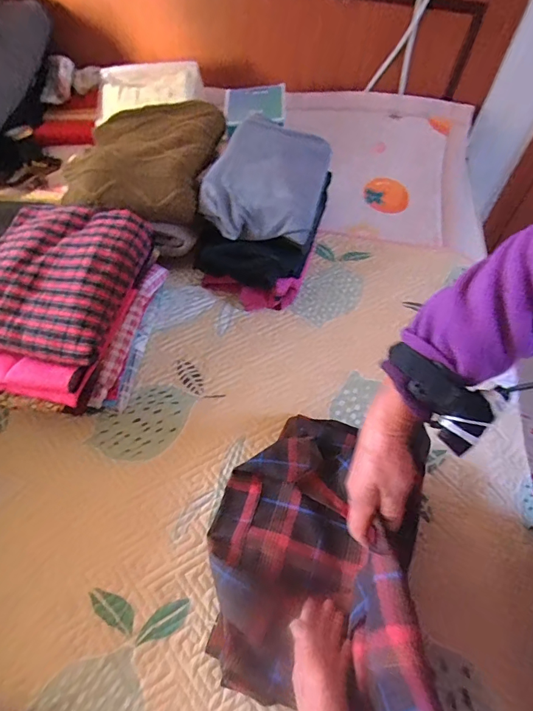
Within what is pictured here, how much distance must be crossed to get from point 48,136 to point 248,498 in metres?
0.97

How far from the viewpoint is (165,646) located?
46.3 cm

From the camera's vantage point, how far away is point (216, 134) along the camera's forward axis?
2.448 ft

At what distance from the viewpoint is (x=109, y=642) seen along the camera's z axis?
0.46 metres

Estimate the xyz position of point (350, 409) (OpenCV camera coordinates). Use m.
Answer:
(0.126, 0.082, 0.641)

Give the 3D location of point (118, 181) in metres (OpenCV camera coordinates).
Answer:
(-0.224, -0.265, 0.649)

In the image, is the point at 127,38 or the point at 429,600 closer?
the point at 429,600

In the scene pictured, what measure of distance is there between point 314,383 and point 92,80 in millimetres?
1002

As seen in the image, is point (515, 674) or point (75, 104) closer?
point (515, 674)

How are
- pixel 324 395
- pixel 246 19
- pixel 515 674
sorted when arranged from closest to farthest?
pixel 515 674, pixel 324 395, pixel 246 19

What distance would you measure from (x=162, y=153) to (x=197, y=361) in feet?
1.12

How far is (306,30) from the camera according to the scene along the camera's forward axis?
1.02 m

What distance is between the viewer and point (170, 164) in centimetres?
68.1

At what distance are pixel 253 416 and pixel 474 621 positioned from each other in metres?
0.36

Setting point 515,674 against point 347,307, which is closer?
point 515,674

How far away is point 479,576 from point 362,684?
0.21 metres

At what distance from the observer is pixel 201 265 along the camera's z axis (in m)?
0.73

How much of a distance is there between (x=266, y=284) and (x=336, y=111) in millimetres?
617

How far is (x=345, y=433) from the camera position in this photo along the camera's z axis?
0.58m

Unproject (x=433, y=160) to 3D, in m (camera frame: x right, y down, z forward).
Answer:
(0.406, -0.474, 1.037)

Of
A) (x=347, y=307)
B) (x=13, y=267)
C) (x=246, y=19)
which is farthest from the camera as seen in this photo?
(x=246, y=19)

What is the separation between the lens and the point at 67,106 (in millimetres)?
1116

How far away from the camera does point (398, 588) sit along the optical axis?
0.37 m
